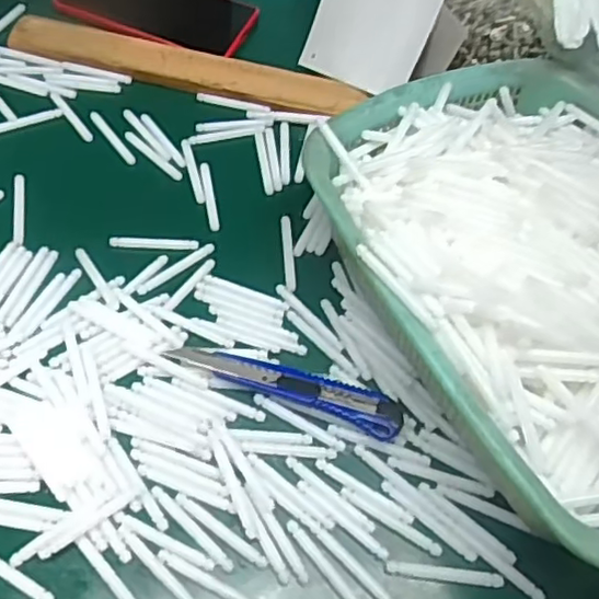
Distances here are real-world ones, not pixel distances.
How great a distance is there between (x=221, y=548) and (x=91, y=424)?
0.097 metres

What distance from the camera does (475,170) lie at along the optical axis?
0.426m

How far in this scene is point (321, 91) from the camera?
0.545 m

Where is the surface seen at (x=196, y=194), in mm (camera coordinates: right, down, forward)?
(-73, -75, 490)

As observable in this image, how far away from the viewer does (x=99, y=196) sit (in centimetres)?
48.0

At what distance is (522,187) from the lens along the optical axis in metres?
0.409

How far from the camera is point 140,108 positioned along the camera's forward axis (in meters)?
0.523

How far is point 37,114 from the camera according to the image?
0.513 m

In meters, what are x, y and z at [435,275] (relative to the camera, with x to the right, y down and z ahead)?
(0.072, -0.013, 0.378)

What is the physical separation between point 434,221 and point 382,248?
0.105 feet

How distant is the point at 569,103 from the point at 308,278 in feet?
0.709

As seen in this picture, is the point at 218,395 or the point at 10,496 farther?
the point at 218,395

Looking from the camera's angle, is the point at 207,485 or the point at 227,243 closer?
the point at 207,485

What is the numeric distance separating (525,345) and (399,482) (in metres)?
0.103

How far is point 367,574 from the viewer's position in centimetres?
37.4

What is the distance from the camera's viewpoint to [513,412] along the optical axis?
14.22 inches

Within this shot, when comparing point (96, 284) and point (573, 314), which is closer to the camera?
point (573, 314)

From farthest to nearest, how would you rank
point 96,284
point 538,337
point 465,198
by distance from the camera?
point 96,284 > point 465,198 > point 538,337

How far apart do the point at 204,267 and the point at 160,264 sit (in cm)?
2.9

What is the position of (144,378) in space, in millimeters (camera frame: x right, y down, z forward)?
(-92, 46, 413)

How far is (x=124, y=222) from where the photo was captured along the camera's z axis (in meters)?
0.470

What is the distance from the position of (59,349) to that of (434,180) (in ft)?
0.798

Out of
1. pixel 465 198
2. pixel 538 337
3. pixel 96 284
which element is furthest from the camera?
pixel 96 284
